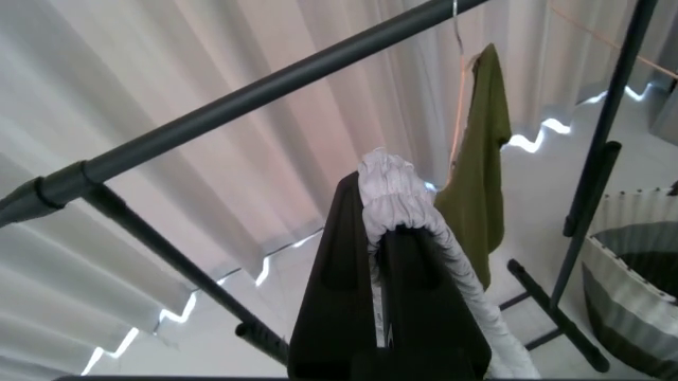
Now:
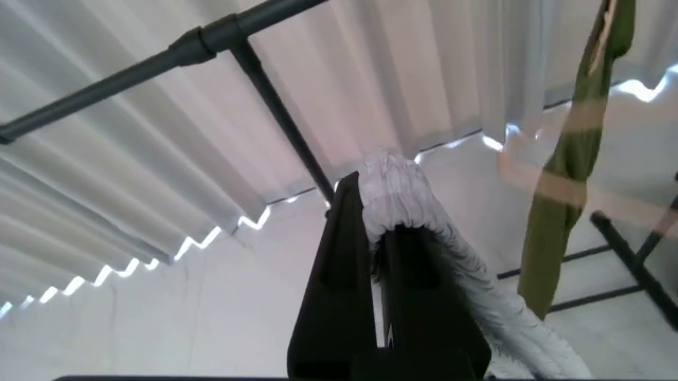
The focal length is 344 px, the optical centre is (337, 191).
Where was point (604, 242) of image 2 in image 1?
[523, 290]
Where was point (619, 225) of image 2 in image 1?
[531, 272]
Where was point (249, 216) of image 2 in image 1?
[171, 309]
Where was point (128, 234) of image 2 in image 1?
[14, 359]
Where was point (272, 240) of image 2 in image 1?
[200, 333]
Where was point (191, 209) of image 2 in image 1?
[99, 313]
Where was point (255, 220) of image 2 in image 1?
[179, 312]
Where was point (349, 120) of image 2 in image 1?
[268, 196]
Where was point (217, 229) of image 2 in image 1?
[134, 330]
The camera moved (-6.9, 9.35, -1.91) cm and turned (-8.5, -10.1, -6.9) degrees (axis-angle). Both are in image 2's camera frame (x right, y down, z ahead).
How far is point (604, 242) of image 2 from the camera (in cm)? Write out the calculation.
Match in image 1: (523, 290)
Lens distortion: small
With the camera's turn undone = (523, 290) rotated by (8.5, 10.1, 6.9) degrees = (589, 272)
Shift in y = 272 − 242 = 30 px
Pixels from centre = 272 − 191 = 81 px
Depth = (focal length × move down − pixels from centre × move ahead) / shift = (344 × 9.35 − 81 × (-1.91)) / 30 = (3216.4 − (-154.71)) / 30 = 3371.11 / 30 = 112.4 cm
